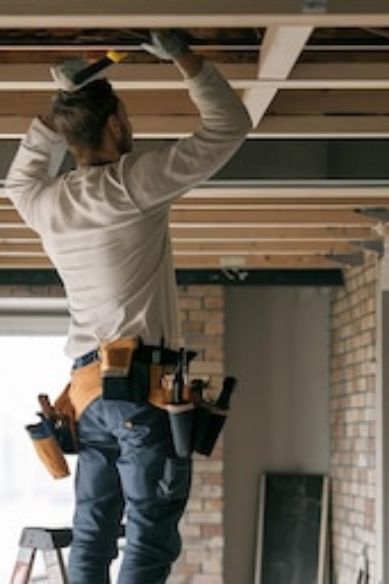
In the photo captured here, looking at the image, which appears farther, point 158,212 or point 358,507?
point 358,507

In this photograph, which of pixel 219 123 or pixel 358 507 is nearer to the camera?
pixel 219 123

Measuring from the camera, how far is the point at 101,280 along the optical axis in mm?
3957

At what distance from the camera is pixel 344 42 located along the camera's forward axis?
3646mm

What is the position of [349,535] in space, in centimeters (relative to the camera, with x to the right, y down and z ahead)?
(81, 126, 804)

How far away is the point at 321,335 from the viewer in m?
9.15

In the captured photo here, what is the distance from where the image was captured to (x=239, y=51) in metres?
3.73

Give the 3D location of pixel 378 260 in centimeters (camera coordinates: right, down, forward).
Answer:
(81, -14, 689)

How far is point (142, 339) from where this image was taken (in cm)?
391

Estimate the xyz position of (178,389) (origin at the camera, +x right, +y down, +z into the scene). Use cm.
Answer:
(-4, 24, 381)

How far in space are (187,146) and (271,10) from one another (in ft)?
1.76

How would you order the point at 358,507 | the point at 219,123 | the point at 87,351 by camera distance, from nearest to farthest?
the point at 219,123, the point at 87,351, the point at 358,507

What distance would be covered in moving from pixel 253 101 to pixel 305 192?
0.96m

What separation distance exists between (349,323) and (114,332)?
14.4ft

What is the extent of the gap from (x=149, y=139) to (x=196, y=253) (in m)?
2.81

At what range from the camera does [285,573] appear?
8816 millimetres

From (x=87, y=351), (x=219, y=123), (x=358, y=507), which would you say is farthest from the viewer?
(x=358, y=507)

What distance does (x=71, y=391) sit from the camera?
4.13 m

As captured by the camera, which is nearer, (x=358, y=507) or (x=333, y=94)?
(x=333, y=94)

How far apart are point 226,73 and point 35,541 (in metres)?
1.49

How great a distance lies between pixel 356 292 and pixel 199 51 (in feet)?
14.1

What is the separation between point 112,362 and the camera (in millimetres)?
3835

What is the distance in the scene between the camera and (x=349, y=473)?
320 inches
